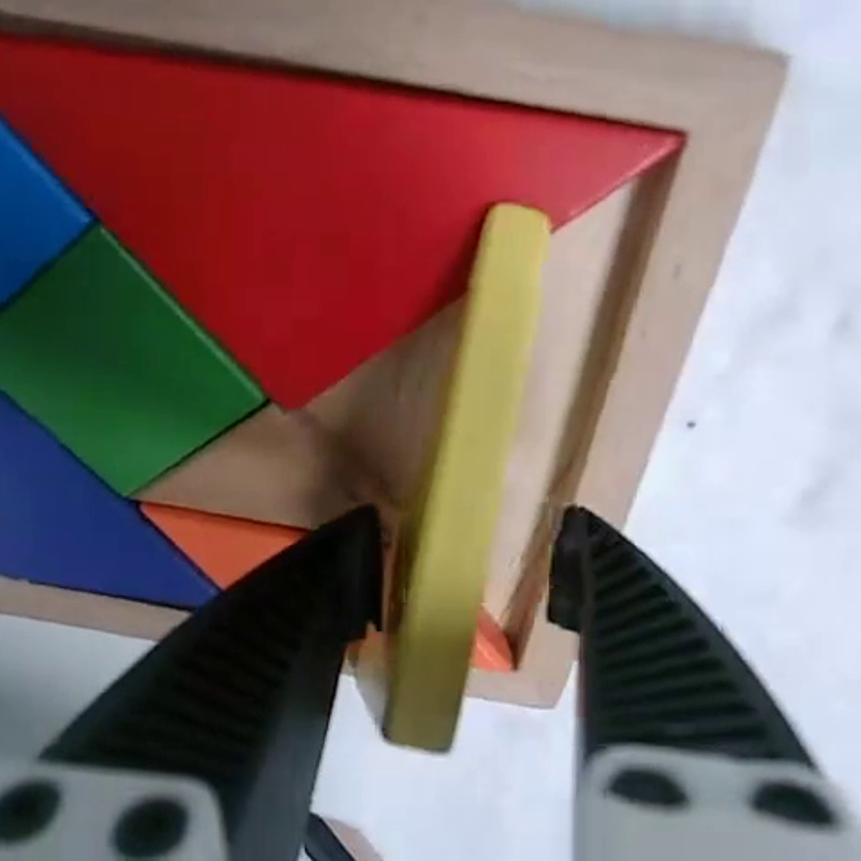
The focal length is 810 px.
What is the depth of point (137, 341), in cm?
12.0
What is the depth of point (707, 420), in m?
0.130
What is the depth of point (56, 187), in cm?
10.9
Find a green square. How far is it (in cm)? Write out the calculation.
Location: (108, 357)
Endpoints: (29, 287), (191, 453)
Size in pixels = √((191 − 29)² + (453 − 287)²) = 232 px
Actual size ≈ 3.4 cm
Depth = focal length × actual size / size in pixels = 810 × 3.4 / 232 = 11.9 cm
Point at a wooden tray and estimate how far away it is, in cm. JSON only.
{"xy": [720, 216], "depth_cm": 10.7}
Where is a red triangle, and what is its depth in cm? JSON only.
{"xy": [298, 198], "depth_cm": 10.8}
